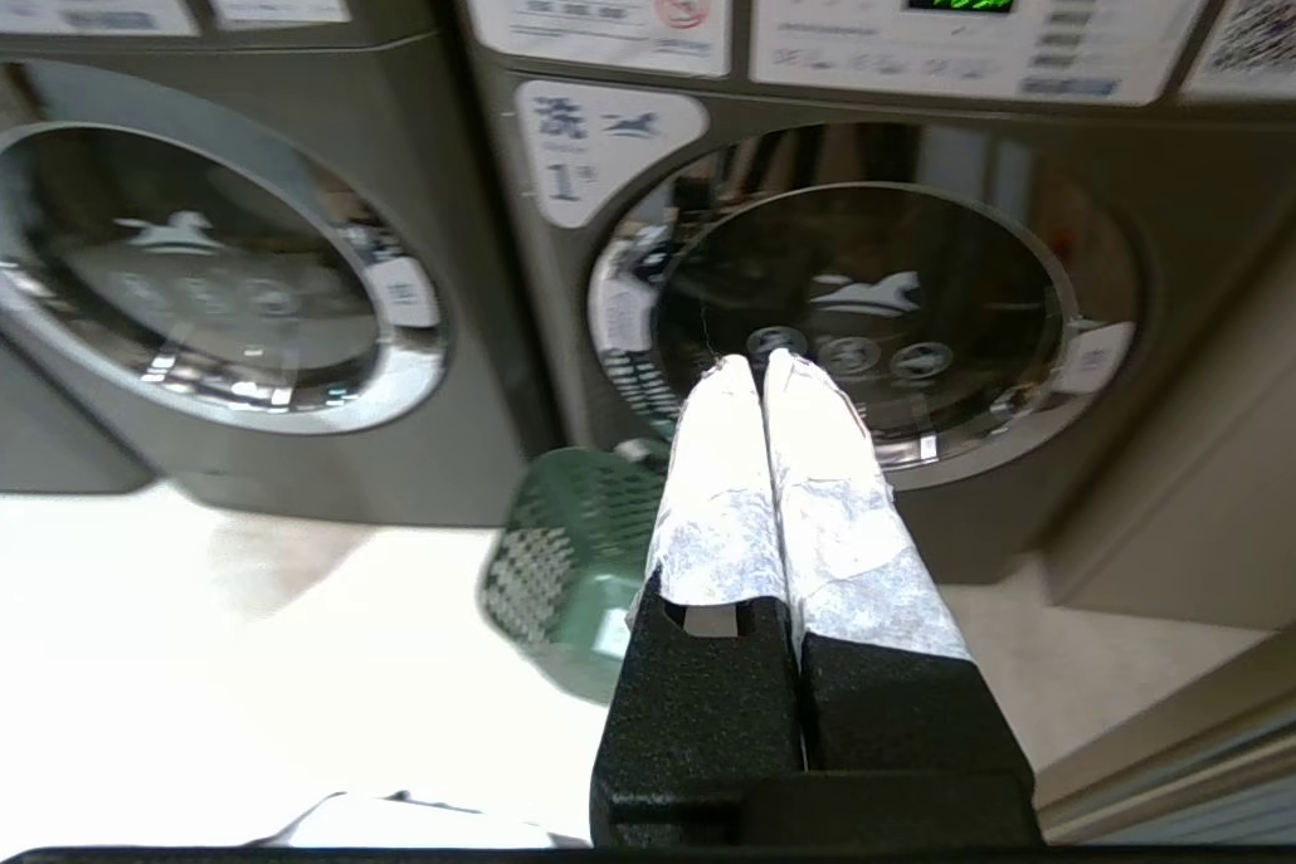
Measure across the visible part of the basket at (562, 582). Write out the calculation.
True size ≈ 28.0 cm
Opposite edges: (538, 665), (601, 450)
Size in pixels = √((601 − 538)² + (665 − 450)²) = 224 px
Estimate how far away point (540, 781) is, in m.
1.140
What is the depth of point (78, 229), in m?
0.841
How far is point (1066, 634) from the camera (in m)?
1.245
